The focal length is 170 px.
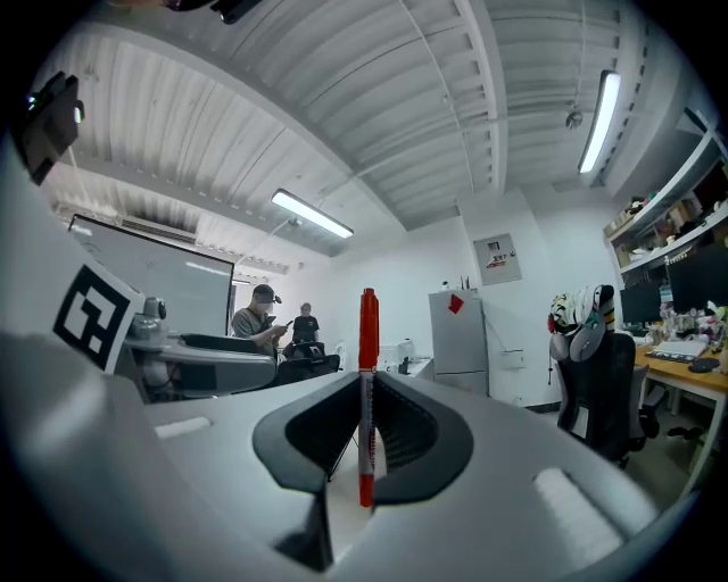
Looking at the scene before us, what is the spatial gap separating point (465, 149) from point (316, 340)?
11.547 ft

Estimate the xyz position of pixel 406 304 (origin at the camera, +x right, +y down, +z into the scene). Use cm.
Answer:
(57.5, 21.1, 243.6)

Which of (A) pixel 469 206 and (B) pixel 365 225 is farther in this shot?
(B) pixel 365 225

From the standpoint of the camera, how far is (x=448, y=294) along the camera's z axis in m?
1.618

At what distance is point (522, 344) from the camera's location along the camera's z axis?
1403 mm

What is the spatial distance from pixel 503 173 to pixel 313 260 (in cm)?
375.1

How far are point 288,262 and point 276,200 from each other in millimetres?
2804

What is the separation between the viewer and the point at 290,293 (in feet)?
13.710

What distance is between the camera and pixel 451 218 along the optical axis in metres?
2.262

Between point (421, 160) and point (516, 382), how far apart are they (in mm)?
2595

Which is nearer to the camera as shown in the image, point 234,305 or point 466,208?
point 466,208

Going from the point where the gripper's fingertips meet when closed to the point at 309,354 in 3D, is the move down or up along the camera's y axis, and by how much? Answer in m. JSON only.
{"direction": "down", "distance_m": 0.400}

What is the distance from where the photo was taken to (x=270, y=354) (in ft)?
4.281

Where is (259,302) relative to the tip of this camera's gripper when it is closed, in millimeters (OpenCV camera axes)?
(-903, 62, 1225)

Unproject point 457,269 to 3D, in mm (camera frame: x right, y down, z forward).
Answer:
(1198, -256, 2107)

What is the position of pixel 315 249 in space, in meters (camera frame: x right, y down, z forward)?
(-0.980, -0.769, 3.192)

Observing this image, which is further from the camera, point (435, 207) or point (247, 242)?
point (247, 242)

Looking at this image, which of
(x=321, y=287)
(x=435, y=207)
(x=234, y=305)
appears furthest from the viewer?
(x=234, y=305)

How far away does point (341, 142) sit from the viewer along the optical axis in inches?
52.14

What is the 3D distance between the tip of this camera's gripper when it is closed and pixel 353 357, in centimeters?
292.8

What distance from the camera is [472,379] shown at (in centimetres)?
137.6

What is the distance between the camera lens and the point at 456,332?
152.4 cm

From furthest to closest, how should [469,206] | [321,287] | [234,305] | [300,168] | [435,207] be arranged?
[234,305] > [321,287] > [435,207] > [469,206] > [300,168]

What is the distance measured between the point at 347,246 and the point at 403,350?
232.7 centimetres

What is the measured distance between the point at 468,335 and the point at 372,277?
5.716ft

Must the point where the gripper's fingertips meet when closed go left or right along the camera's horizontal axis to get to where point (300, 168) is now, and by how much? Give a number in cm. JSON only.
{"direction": "left", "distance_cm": 70.2}

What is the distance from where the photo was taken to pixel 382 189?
6.530ft
